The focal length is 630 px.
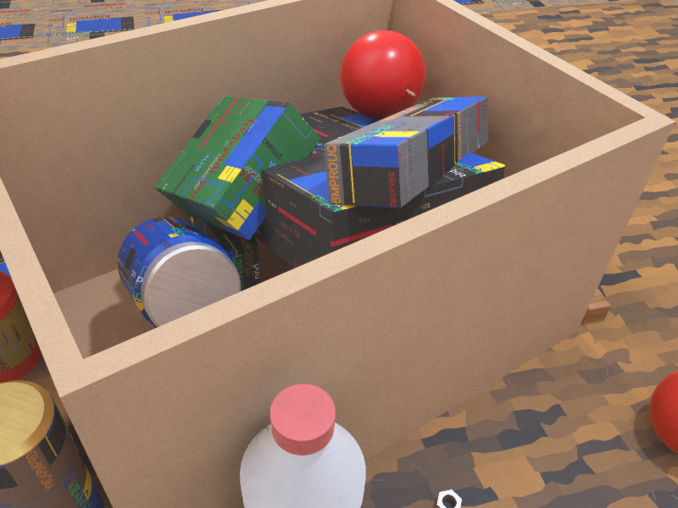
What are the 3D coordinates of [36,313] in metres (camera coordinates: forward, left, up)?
(0.281, 0.135, -0.027)

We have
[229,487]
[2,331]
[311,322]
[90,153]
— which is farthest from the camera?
[90,153]

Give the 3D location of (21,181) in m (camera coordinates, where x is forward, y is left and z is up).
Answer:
(0.495, 0.249, 0.057)

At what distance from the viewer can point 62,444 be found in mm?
358

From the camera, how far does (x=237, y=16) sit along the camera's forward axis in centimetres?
51.4

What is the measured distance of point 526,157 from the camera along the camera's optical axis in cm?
52.5

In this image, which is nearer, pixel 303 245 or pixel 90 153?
pixel 303 245

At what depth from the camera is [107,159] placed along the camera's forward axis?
526mm

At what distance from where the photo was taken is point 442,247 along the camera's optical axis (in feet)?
1.14

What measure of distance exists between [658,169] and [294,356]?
609mm

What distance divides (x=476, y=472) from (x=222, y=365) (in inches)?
10.11

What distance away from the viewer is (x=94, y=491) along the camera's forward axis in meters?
0.41

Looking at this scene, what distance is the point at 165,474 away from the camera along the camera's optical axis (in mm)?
329

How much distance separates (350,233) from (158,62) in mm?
229

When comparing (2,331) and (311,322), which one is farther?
(2,331)

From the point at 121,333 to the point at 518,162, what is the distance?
370 millimetres

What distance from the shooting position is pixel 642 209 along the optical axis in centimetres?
70.1

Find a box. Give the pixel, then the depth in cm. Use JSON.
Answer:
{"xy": [236, 162], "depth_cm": 44.8}
